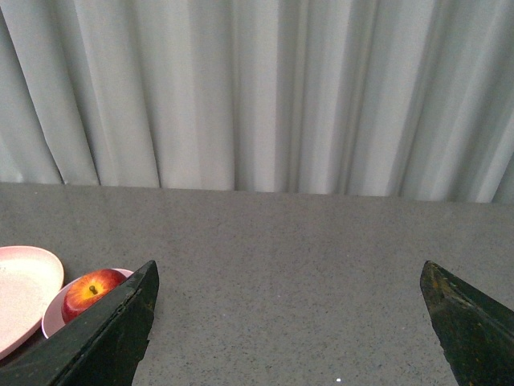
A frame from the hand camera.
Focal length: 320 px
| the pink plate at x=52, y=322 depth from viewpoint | 0.390 m |
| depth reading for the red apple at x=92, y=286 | 0.379 m |
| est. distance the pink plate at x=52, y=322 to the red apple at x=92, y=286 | 0.074 m |
